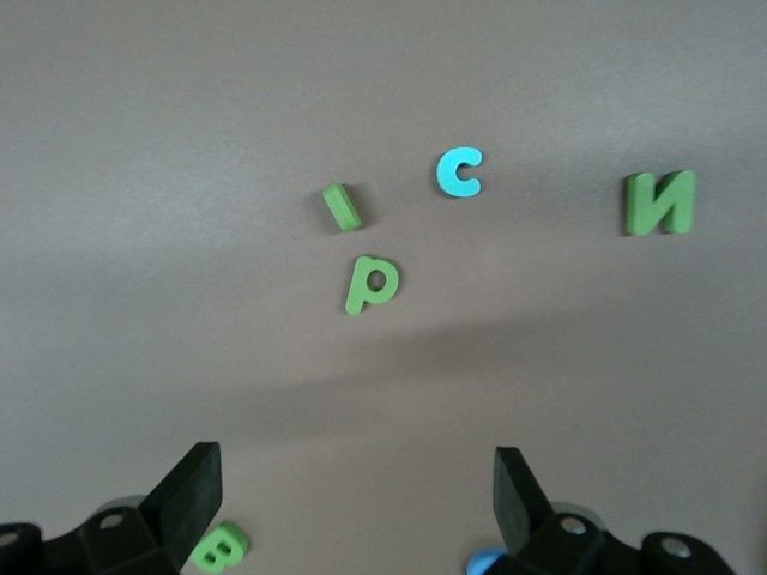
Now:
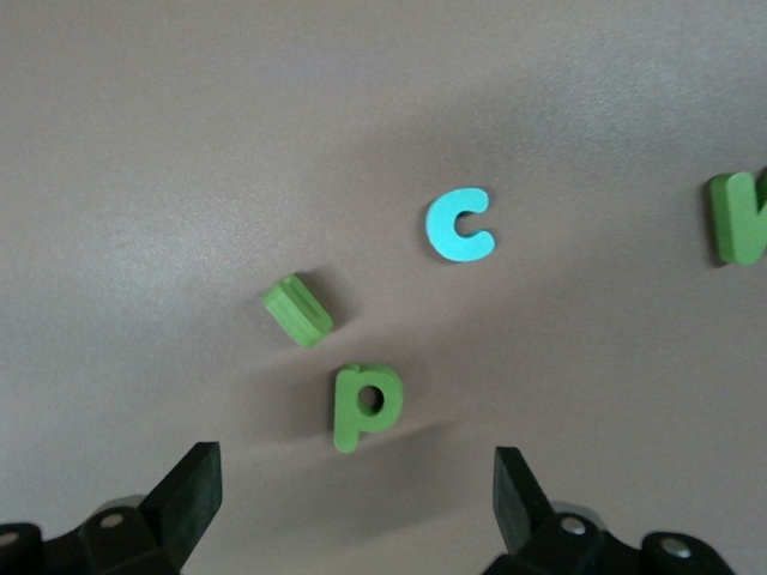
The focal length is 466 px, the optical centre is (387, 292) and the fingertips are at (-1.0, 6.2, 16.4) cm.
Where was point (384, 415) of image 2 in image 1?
[384, 292]
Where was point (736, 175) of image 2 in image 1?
[644, 174]
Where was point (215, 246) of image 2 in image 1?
[290, 155]
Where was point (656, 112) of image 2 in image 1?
[602, 123]
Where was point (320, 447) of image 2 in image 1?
[336, 309]
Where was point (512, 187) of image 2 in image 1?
[499, 153]
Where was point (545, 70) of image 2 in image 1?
[536, 80]
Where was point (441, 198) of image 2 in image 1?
[450, 151]
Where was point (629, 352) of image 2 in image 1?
[558, 284]
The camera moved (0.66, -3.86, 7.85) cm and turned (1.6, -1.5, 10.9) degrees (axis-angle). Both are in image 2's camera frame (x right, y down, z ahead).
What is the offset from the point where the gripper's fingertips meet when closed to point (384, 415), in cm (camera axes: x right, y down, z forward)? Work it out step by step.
Match in image 1: (384, 292)
Lens distortion: small
With the camera's turn undone = (384, 292) rotated by (-1.6, 1.5, -10.9) degrees = (397, 304)
Shift in y = 304 − 415 = -111 px
Pixels from centre = 304 − 292 = 12 px
Depth = (focal length × move down − pixels from centre × move ahead) ÷ shift = (466 × (-3.86) − 12 × 7.85) ÷ (-111) = (-1798.76 − 94.2) ÷ (-111) = -1892.96 ÷ (-111) = 17.1 cm
Right of the camera = (x − centre x) × depth ÷ focal length = (384 − 387) × 17.1 ÷ 466 = -0.1 cm
Down from the camera = (y − centre y) × depth ÷ focal length = (415 − 292) × 17.1 ÷ 466 = 4.5 cm
Offset = (right, down, depth) − fingertips = (-0.1, 4.5, 17.1) − (-1.0, 6.2, 16.4) = (0.9, -1.7, 0.7) cm
Would the fingertips close on that exact spot? maybe
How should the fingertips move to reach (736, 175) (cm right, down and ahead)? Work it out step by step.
Match in image 1: (644, 174)
Lens distortion: small
With the camera's turn undone = (644, 174) rotated by (-1.6, 1.5, -10.9) degrees = (632, 138)
Shift in x = 632 − 736 = -104 px
Pixels from centre = 632 − 387 = 245 px
Depth = (focal length × move right − pixels from centre × move ahead) ÷ shift = (466 × 0.66 − 245 × 7.85) ÷ (-104) = (307.56 − 1923.25) ÷ (-104) = -1615.69 ÷ (-104) = 15.5 cm
Right of the camera ≈ 11.8 cm
Down from the camera ≈ -4.0 cm
Offset = (right, down, depth) − fingertips = (11.8, -4.0, 15.5) − (-1.0, 6.2, 16.4) = (12.8, -10.2, -0.9) cm
Would the fingertips close on that exact spot? no
